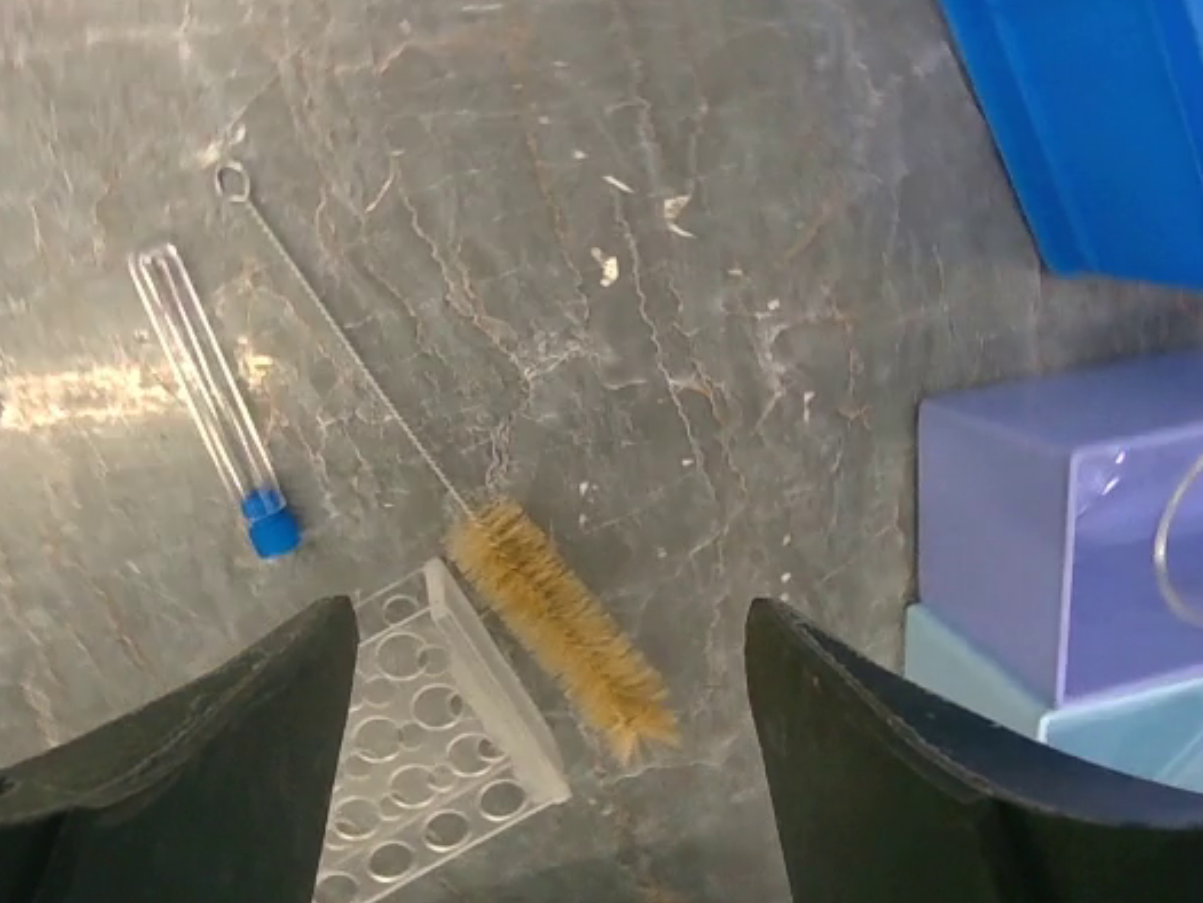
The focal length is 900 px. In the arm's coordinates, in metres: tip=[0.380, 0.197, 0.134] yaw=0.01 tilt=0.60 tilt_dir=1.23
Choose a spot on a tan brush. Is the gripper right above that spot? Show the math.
Tan brush: at (505, 555)
Spot straight below the gripper: (457, 450)
Error right in the image ≈ 0.011 m
Error up in the image ≈ -0.027 m
Image right, in the arm's axes = (cos(yaw), sin(yaw)) = (cos(0.01), sin(0.01)) = (1.000, 0.010)
Image up, in the arm's axes = (-sin(yaw), cos(yaw)) = (-0.010, 1.000)
Move = error right × image right + error up × image up = 0.011 × (1.000, 0.010) + (-0.027) × (-0.010, 1.000) = (0.011, -0.027) m
Target = tip + move = (0.380, 0.197) + (0.011, -0.027) = (0.391, 0.170) m
Length of the move = √(0.011² + (-0.027)²) = 0.029 m
Lined up (within 0.02 m)? 0.029 ≥ 0.02, so no
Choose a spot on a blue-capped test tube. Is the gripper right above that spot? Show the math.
Blue-capped test tube: at (159, 271)
Spot straight below the gripper: (457, 450)
Error right in the image ≈ -0.074 m
Error up in the image ≈ 0.052 m
Image right, in the arm's axes = (cos(yaw), sin(yaw)) = (cos(0.01), sin(0.01)) = (1.000, 0.010)
Image up, in the arm's axes = (-sin(yaw), cos(yaw)) = (-0.010, 1.000)
Move = error right × image right + error up × image up = -0.074 × (1.000, 0.010) + 0.052 × (-0.010, 1.000) = (-0.075, 0.051) m
Target = tip + move = (0.380, 0.197) + (-0.075, 0.051) = (0.305, 0.248) m
Length of the move = √((-0.075)² + 0.051²) = 0.091 m
Lined up (within 0.02 m)? 0.091 ≥ 0.02, so no
